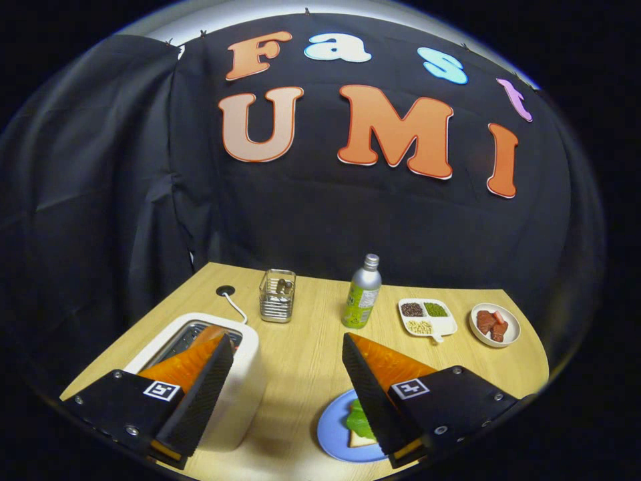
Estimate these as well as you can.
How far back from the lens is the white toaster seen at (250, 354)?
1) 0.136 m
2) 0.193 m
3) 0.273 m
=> 2)
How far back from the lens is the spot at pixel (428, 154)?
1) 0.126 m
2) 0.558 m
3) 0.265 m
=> 2)
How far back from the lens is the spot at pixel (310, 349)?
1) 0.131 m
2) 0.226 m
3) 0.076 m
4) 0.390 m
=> 4)
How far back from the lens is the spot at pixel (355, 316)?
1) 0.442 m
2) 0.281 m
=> 1)
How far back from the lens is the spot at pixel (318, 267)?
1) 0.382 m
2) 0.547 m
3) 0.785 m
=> 3)
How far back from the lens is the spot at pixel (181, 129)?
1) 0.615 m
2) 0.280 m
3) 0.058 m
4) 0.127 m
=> 1)
